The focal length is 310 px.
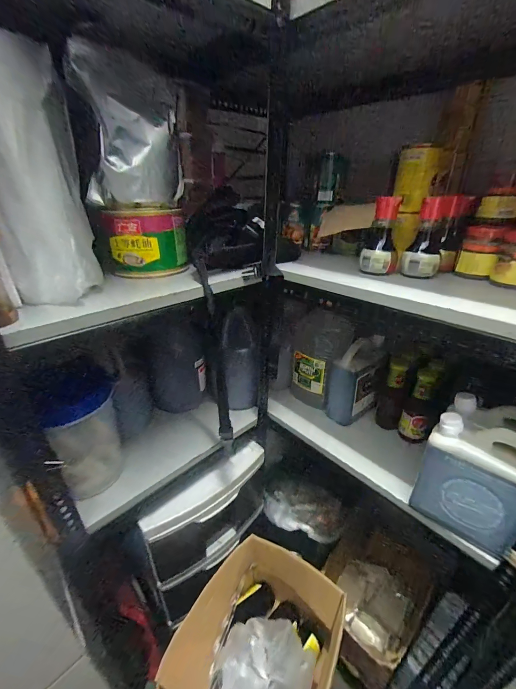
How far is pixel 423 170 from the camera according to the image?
1.869 feet

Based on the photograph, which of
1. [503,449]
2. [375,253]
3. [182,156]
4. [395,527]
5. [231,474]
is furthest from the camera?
[395,527]

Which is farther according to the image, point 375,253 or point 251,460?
point 251,460

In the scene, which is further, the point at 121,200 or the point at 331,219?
the point at 331,219

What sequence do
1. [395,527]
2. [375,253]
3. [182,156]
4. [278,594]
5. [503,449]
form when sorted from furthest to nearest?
[395,527]
[278,594]
[182,156]
[375,253]
[503,449]

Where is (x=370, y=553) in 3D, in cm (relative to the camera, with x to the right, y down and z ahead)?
(39.8, 74.1, 108.5)

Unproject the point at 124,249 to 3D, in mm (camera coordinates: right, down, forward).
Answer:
(-240, -172, 552)

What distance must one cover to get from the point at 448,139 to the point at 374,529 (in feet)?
3.90

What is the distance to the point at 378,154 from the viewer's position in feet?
2.26

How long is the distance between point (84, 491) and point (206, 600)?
1.322 ft

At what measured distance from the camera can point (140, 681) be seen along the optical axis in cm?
79.7

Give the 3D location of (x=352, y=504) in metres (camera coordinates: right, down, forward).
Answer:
(0.356, 0.600, 1.150)

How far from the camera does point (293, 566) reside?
86.0cm

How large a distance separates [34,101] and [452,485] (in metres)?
0.80

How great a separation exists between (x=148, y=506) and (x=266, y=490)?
1.538 feet

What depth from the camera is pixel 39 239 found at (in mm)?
402

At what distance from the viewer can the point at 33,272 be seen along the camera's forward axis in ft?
1.38

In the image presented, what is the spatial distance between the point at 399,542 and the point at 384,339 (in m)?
0.77

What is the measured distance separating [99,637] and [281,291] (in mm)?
931

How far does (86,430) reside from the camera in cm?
55.0

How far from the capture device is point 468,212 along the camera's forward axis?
612mm

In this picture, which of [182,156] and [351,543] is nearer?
[182,156]

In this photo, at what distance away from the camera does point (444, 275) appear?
596mm
